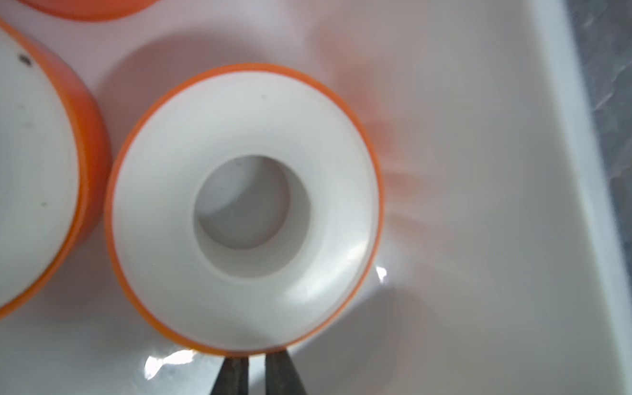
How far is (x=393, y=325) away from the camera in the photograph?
0.422 feet

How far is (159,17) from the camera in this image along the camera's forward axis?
0.08 m

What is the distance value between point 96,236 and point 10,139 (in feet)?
0.13

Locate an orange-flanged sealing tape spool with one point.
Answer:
(157, 235)

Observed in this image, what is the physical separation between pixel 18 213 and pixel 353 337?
0.11 meters

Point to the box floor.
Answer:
(426, 376)

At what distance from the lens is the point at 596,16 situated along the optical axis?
14.8cm

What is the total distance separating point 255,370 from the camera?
0.11 m

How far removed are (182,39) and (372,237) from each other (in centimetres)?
7.5

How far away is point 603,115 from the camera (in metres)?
0.16

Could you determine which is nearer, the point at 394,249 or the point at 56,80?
the point at 56,80

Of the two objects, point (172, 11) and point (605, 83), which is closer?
point (172, 11)

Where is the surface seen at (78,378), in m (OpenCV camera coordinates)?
(-0.075, 0.054, 0.092)

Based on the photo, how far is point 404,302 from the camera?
127 mm

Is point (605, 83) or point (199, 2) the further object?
point (605, 83)

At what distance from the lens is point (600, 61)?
0.15m

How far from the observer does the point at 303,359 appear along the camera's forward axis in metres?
0.12

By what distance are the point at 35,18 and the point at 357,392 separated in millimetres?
152

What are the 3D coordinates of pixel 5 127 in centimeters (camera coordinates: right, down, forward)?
(-6.4, -1.3, 5.5)
